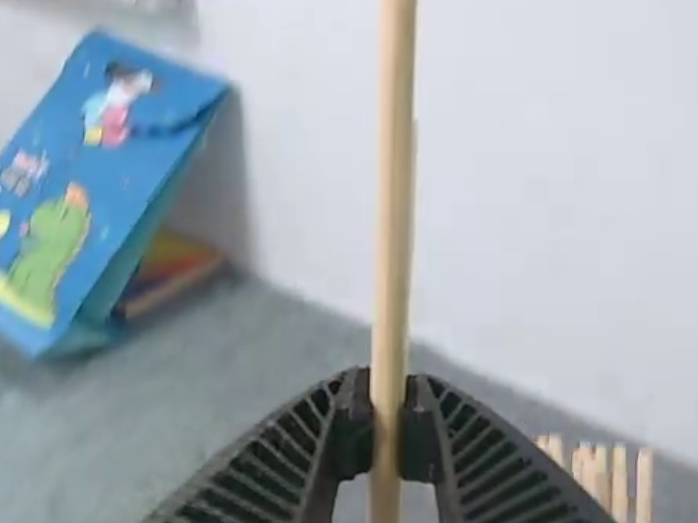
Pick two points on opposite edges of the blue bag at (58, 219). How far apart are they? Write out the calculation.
Physical size ≈ 25.2 cm
Edges: (6, 338), (135, 46)
Size in the image = sqrt((135 - 6)^2 + (338 - 46)^2) = 319 px
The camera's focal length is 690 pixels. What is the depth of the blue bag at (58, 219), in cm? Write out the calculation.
Depth = focal length * physical size / size in the image = 690 * 25.2 / 319 = 54.5 cm
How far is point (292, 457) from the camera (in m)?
0.102
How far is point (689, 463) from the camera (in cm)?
47.6
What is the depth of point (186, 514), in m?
0.088
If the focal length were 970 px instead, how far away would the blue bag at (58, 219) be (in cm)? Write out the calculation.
Depth = focal length * physical size / size in the image = 970 * 25.2 / 319 = 76.6 cm
